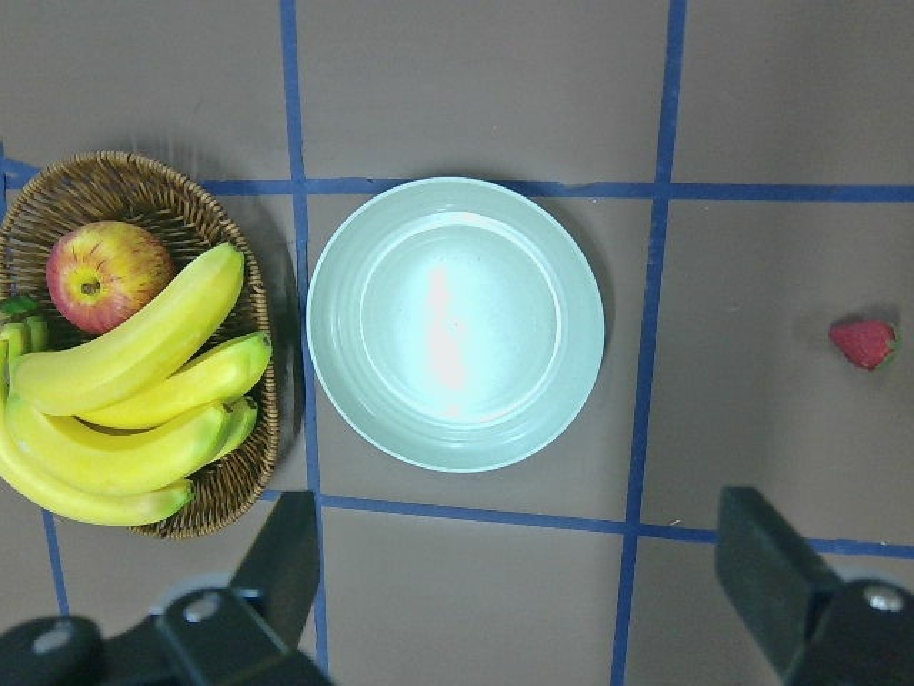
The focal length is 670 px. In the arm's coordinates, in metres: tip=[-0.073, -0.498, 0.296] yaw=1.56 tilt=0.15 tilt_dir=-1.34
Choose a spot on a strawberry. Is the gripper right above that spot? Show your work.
Strawberry: pixel (867, 342)
Going straight down, the gripper lands at: (558, 296)
Offset right in the image ≈ 0.182 m
Offset up in the image ≈ -0.023 m
Image right, in the arm's axes = (cos(yaw), sin(yaw)) = (cos(1.56), sin(1.56)) = (0.011, 1.000)
Image up, in the arm's axes = (-sin(yaw), cos(yaw)) = (-1.000, 0.011)
Move = offset right × image right + offset up × image up = 0.182 × (0.011, 1.000) + (-0.023) × (-1.000, 0.011) = (0.025, 0.182) m
New position = tip + move = (-0.073, -0.498) + (0.025, 0.182) = (-0.048, -0.316) m
Distance to move = √(0.025² + 0.182²) = 0.184 m
Lined up (within 0.02 m)? 0.184 ≥ 0.02, so no
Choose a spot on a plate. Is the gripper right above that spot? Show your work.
Plate: pixel (454, 327)
Going straight down, the gripper lands at: (558, 296)
Offset right in the image ≈ -0.070 m
Offset up in the image ≈ -0.024 m
Image right, in the arm's axes = (cos(yaw), sin(yaw)) = (cos(1.56), sin(1.56)) = (0.011, 1.000)
Image up, in the arm's axes = (-sin(yaw), cos(yaw)) = (-1.000, 0.011)
Move = offset right × image right + offset up × image up = -0.070 × (0.011, 1.000) + (-0.024) × (-1.000, 0.011) = (0.023, -0.070) m
New position = tip + move = (-0.073, -0.498) + (0.023, -0.070) = (-0.050, -0.568) m
Distance to move = √(0.023² + (-0.070)²) = 0.074 m
Lined up (within 0.02 m)? 0.074 ≥ 0.02, so no
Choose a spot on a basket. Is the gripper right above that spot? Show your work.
Basket: pixel (90, 186)
Going straight down, the gripper lands at: (558, 296)
Offset right in the image ≈ -0.315 m
Offset up in the image ≈ 0.074 m
Image right, in the arm's axes = (cos(yaw), sin(yaw)) = (cos(1.56), sin(1.56)) = (0.011, 1.000)
Image up, in the arm's axes = (-sin(yaw), cos(yaw)) = (-1.000, 0.011)
Move = offset right × image right + offset up × image up = -0.315 × (0.011, 1.000) + 0.074 × (-1.000, 0.011) = (-0.077, -0.314) m
New position = tip + move = (-0.073, -0.498) + (-0.077, -0.314) = (-0.150, -0.812) m
Distance to move = √((-0.077)² + (-0.314)²) = 0.323 m
Lined up (within 0.02 m)? 0.323 ≥ 0.02, so no
